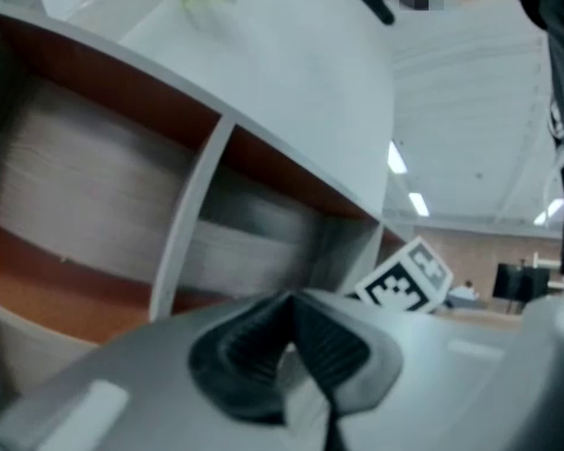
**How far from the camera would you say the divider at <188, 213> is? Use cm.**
12.0 centimeters

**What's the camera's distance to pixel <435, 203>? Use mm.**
3461 millimeters

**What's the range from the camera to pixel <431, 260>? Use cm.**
16.1 centimeters

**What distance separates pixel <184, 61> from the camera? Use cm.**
18.4 centimeters

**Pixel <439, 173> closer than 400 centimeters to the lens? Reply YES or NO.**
YES

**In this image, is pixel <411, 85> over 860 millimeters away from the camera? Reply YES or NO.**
YES

